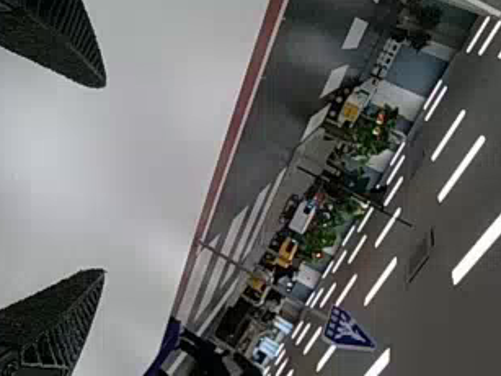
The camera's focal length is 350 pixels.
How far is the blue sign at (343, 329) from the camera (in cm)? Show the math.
Actual size ≈ 44.4 cm
Endpoints: (326, 322), (373, 341)
Size in the image = √((373 − 326)² + (341 − 322)²) = 51 px
Depth = focal length × actual size / size in the image = 350 × 44.4 / 51 = 304.7 cm
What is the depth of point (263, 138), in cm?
415.7
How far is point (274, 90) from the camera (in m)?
3.74
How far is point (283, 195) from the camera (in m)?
7.08
